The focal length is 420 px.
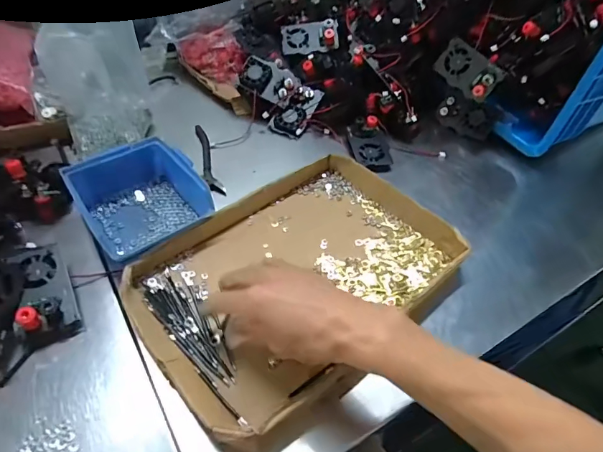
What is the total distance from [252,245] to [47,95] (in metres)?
0.36

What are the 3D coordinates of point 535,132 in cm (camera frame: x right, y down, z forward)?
(35.7, -14.3, 63.7)

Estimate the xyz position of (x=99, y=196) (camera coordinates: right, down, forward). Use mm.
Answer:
(-247, -36, 512)

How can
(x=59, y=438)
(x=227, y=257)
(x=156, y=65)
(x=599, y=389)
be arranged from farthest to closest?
(x=599, y=389) > (x=156, y=65) > (x=227, y=257) > (x=59, y=438)

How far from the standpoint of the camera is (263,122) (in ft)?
2.14

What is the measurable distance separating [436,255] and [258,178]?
253mm

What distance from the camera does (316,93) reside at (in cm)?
66.5

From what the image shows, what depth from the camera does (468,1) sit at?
58.4cm

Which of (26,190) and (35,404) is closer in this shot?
(35,404)

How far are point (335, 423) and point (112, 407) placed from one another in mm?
199

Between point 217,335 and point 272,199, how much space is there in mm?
192

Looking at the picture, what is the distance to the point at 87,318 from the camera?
0.41 m

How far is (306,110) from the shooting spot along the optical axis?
65.2cm

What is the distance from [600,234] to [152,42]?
0.74 meters

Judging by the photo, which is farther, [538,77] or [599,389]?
[599,389]

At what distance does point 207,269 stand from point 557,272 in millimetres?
409

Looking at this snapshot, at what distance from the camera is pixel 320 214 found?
53.3 centimetres

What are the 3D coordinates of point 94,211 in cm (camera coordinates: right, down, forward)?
(-24.7, -1.8, 50.0)

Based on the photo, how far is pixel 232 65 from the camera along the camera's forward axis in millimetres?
720

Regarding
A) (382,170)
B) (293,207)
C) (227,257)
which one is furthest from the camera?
(382,170)

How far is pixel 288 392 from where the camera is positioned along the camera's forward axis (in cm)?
37.8

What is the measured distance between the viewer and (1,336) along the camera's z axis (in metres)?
0.37

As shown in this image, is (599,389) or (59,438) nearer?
(59,438)
